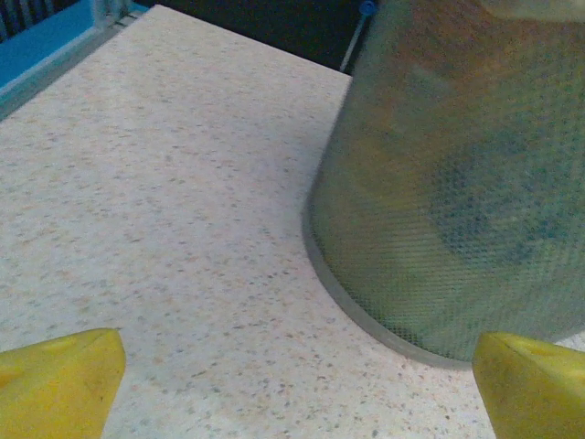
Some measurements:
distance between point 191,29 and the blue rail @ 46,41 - 0.163 m
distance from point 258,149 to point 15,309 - 0.220 m
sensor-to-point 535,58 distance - 0.118 m
